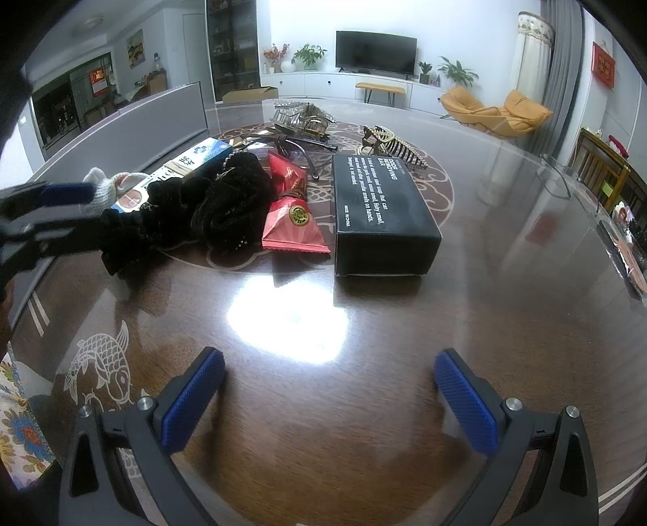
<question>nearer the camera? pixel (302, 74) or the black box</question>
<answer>the black box</answer>
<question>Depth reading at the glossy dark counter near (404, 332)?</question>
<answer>~0.141m</answer>
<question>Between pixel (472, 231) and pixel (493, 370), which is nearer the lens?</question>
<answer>pixel (493, 370)</answer>
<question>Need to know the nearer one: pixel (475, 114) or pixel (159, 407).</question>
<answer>pixel (159, 407)</answer>
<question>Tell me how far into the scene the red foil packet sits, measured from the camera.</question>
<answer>~0.176m</answer>
